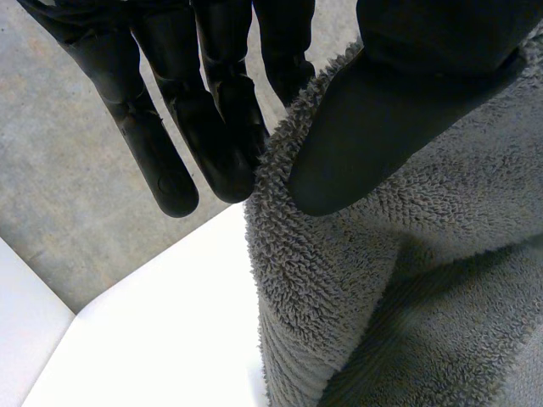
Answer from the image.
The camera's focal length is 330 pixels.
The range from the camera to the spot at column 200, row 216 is 714 millimetres.
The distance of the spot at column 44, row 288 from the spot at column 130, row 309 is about 231 millimetres.
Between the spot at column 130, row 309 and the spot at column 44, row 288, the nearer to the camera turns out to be the spot at column 130, row 309.
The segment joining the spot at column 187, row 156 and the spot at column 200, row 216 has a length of 130 millimetres.
